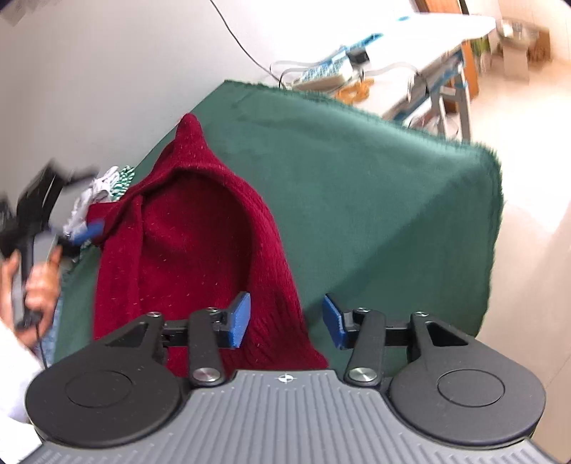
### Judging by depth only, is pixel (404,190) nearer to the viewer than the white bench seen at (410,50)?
Yes.

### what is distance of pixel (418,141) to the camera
It's 19.5 cm away.

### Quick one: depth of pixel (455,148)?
Roughly 17.4 cm.

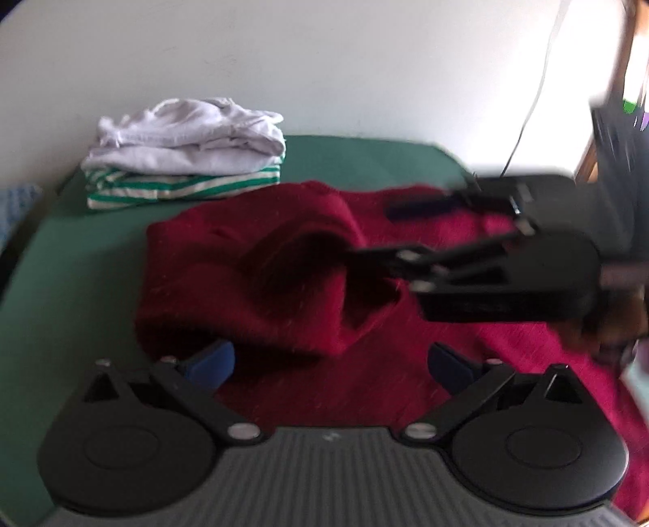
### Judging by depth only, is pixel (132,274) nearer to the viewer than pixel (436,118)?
Yes.

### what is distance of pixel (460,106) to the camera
It's 67.6 cm away.

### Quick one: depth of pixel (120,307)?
Roughly 20.9 cm.

